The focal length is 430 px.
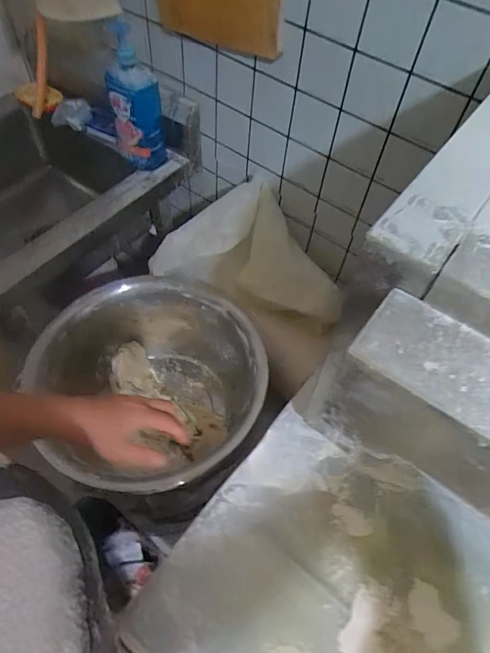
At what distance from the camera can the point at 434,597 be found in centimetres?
56.2

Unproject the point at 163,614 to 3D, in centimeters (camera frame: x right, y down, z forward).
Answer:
(-10.2, 36.2, 53.4)

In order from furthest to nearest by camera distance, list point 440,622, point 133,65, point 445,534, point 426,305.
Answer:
point 133,65, point 445,534, point 440,622, point 426,305

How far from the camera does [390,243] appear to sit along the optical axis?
32.5cm

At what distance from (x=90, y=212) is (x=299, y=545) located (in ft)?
2.726

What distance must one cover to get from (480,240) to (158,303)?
82.0 cm

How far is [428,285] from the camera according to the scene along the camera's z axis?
324 millimetres

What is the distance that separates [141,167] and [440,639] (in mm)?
1108

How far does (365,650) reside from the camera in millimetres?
526

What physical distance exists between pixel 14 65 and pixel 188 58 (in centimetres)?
62.3

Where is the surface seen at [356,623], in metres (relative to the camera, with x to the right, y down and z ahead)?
(0.142, 0.378, 0.541)

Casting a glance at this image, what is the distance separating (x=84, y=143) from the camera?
127.9cm

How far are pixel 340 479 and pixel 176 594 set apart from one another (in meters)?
0.276

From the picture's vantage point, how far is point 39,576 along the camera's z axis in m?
0.250

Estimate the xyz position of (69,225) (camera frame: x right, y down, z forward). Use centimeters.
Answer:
(-40.8, -23.6, 99.0)

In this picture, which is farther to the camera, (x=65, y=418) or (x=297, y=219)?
(x=297, y=219)

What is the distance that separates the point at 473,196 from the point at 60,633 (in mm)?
421

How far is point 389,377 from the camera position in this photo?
30.1 centimetres

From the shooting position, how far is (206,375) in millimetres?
1160

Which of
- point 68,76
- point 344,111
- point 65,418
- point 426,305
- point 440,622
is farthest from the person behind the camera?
point 68,76

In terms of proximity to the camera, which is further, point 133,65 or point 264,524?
point 133,65

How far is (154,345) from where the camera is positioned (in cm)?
117.7
